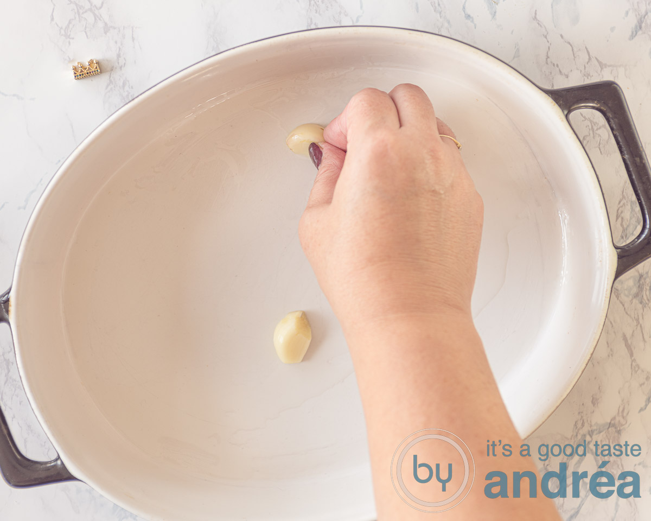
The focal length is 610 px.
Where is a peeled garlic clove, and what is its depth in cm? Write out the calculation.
Pixel: (292, 337)
Edges: (287, 362), (297, 311)
Apparent size = √((297 - 287)² + (362 - 311)²) = 52 px
Physical size ≈ 2.7 cm
Depth = focal length · physical size / apparent size = 610 · 2.7 / 52 = 31.7 cm
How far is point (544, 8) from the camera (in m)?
0.319
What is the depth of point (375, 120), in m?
0.248
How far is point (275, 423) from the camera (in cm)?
32.8
